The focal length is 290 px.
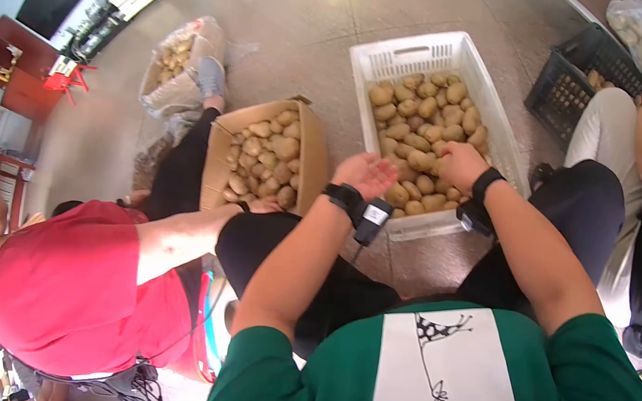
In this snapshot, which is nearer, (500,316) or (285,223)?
(500,316)

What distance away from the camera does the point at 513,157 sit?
0.477m

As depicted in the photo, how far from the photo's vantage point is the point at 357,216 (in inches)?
15.97

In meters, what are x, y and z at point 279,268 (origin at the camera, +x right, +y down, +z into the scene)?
(-0.053, 0.086, 0.353)

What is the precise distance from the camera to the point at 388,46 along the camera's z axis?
64.0cm

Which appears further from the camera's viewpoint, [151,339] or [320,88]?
[320,88]

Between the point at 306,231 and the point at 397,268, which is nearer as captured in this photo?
the point at 306,231

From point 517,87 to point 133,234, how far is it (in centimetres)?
112.2

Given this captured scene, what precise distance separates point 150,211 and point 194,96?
61.8cm

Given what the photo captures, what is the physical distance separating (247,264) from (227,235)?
0.060 metres

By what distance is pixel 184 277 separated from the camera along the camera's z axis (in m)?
0.571

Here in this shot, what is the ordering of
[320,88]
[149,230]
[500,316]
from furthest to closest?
[320,88] > [149,230] > [500,316]

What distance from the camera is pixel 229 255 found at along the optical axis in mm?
460

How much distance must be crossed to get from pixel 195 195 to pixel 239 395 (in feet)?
2.123

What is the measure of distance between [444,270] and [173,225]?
2.155ft

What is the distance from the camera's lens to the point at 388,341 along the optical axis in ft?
0.851

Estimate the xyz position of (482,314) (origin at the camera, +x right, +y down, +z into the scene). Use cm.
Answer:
(17.7, 12.4, 25.9)

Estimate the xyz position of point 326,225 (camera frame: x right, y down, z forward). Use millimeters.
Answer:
(7, 33, 386)

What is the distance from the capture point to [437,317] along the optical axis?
27.8 cm

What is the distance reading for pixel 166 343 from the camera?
1.592 ft

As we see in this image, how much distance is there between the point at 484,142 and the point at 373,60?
1.155 ft

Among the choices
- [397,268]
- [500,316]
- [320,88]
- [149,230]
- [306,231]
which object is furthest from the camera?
[320,88]

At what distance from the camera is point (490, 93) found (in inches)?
20.46
